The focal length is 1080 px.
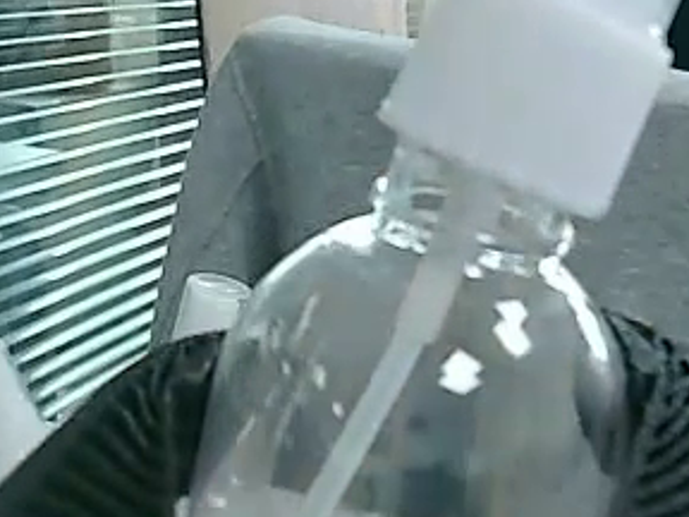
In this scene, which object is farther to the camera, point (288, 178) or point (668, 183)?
point (288, 178)

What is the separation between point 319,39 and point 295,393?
1.296 ft

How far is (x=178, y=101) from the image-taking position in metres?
1.214

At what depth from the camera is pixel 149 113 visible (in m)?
1.184

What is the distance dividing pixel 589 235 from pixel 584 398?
11.56 inches

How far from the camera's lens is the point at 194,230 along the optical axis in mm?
522

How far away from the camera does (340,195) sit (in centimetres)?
47.5

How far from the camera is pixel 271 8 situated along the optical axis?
3.930ft

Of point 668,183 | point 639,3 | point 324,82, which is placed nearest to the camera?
point 639,3

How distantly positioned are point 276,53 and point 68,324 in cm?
68.9

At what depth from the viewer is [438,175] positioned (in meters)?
0.097

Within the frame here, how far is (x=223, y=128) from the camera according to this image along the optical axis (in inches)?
20.37

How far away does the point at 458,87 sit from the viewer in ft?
0.303

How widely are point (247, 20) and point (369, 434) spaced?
3.632ft

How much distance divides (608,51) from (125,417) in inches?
2.26

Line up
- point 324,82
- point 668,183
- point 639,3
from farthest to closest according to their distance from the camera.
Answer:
1. point 324,82
2. point 668,183
3. point 639,3

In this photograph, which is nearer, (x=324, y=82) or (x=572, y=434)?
(x=572, y=434)

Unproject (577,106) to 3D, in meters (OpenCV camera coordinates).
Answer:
(0.020, -0.013, 0.091)

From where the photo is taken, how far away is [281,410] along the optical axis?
104mm

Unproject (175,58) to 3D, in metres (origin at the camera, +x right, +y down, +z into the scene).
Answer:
(-0.188, -0.223, 1.208)

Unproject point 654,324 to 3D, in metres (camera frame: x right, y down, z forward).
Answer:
(0.111, 0.024, 0.382)

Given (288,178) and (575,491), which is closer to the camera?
(575,491)
